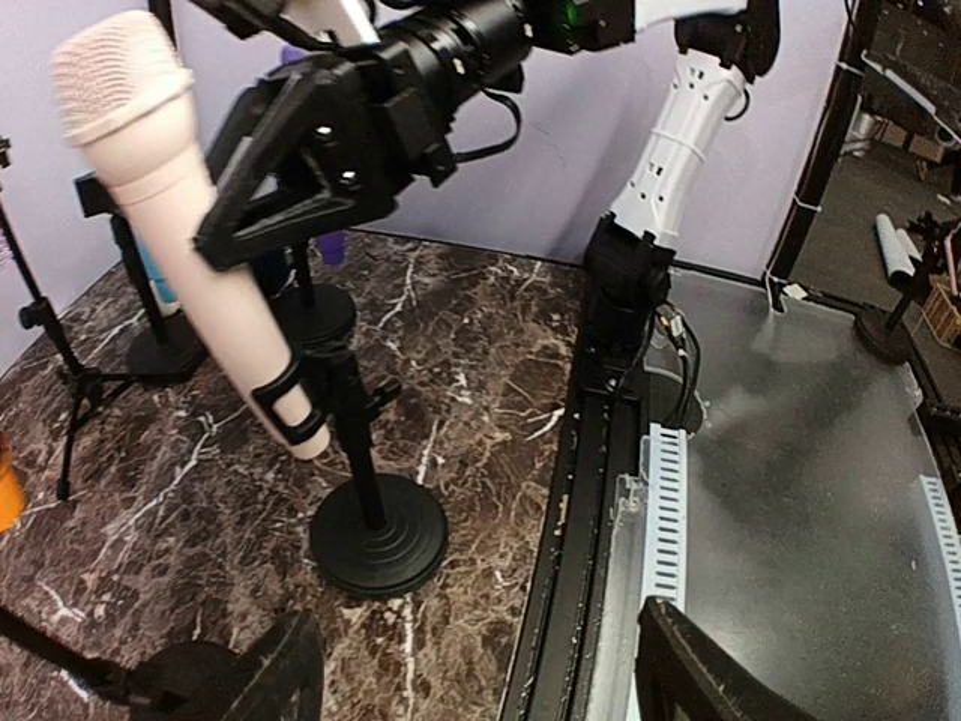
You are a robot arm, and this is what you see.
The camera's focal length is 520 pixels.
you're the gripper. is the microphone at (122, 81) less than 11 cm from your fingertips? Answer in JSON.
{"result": false}

